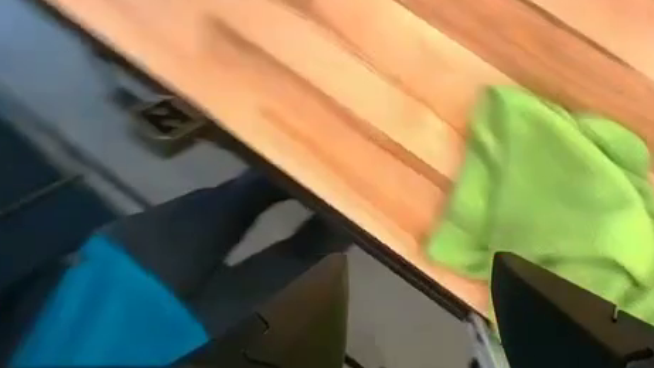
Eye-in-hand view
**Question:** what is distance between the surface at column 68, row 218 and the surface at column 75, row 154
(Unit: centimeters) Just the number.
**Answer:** 34.0

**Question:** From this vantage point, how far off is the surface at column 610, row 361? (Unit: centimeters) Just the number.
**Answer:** 5.6

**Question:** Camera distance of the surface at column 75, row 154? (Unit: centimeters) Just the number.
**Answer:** 237.7

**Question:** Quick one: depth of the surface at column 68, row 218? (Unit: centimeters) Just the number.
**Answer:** 222.0

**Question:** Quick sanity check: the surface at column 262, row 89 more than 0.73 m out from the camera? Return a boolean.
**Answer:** False

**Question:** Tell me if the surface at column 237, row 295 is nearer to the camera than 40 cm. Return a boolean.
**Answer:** False

